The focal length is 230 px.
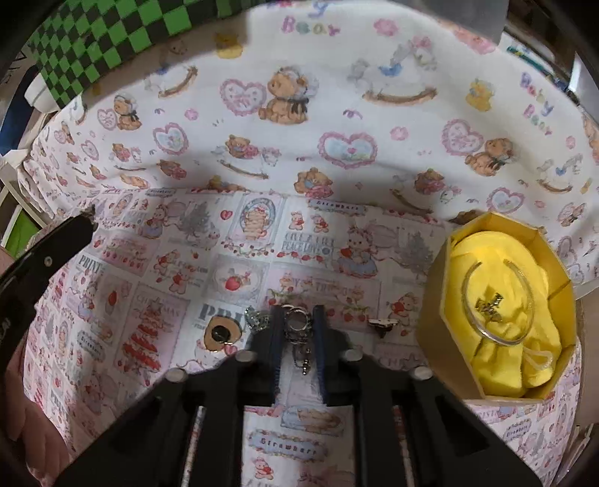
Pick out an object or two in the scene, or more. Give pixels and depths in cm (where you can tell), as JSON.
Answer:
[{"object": "yellow box", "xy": [441, 300], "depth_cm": 9.2}, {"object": "clear bangle", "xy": [498, 339]}, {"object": "printed cloth", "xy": [157, 262], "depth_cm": 15.7}]

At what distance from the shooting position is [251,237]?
0.161 m

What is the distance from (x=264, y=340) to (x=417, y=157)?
0.435ft

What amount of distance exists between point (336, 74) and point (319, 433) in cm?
18.7

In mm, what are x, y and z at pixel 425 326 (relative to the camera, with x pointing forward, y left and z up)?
(107, -70, -40)

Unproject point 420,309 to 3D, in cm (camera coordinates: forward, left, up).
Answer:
(12.8, -7.8, -3.6)

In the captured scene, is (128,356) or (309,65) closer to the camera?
(309,65)

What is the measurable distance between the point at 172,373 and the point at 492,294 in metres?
0.172

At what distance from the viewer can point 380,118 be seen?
0.344 ft

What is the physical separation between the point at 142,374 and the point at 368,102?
218 millimetres

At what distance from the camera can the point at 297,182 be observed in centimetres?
16.5

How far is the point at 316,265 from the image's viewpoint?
5.78 inches

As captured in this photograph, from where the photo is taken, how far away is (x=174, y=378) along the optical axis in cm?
6.0

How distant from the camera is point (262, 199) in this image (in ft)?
0.581

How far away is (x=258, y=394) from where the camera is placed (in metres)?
0.064

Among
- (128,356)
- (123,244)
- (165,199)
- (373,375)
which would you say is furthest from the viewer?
(165,199)

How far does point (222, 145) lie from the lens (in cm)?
14.3

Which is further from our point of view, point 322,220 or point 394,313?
point 322,220
